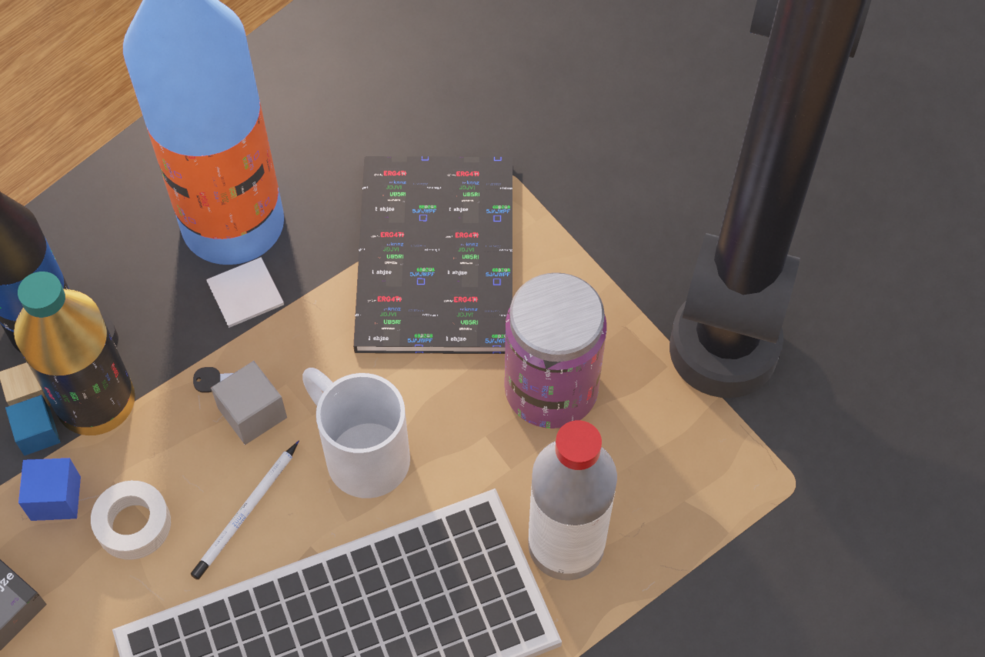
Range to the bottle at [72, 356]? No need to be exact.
1088 millimetres

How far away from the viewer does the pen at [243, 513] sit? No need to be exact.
1152 millimetres

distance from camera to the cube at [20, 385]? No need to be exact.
1183 millimetres

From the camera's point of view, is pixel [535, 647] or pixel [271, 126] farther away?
pixel [271, 126]

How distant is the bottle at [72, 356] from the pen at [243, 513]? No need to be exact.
177 millimetres

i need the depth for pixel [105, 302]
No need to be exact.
1252 millimetres

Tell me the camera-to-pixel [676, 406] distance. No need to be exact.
1206 millimetres

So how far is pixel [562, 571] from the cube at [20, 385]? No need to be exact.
447 millimetres

